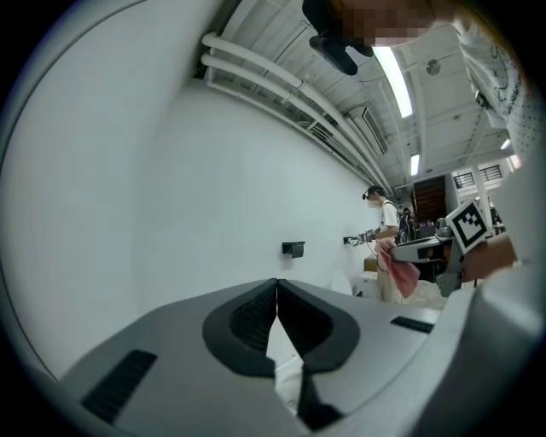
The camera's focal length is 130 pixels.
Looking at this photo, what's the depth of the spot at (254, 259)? Depth: 907 millimeters.
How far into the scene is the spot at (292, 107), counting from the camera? 1385 millimeters or so.
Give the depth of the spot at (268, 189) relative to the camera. Approximately 1065 millimeters.
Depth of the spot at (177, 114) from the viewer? Close to 669 millimeters.
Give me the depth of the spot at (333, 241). 1544 millimeters.
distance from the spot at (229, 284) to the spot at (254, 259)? approx 251 millimeters
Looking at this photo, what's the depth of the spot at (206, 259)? Somewhere near 718 millimeters.
